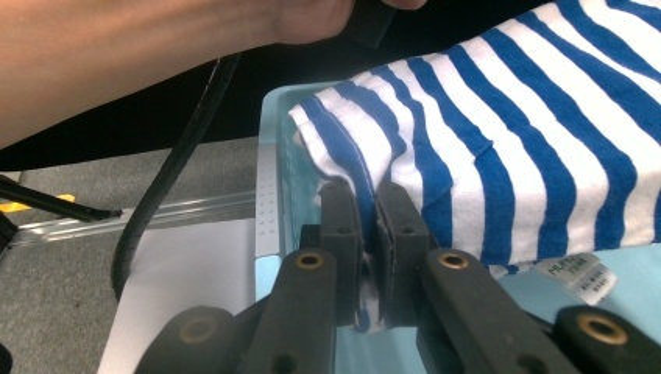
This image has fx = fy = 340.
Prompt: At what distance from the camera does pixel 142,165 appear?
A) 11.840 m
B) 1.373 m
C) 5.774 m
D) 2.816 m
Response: B) 1.373 m

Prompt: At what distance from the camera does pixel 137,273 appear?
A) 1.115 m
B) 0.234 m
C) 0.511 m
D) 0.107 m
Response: B) 0.234 m

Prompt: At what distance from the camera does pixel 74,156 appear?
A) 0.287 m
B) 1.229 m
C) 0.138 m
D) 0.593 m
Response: B) 1.229 m

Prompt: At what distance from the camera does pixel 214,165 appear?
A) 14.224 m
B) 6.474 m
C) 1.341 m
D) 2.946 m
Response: C) 1.341 m

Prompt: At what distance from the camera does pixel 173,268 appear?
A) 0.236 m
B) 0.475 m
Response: A) 0.236 m

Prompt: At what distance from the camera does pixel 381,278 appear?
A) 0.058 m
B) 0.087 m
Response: B) 0.087 m

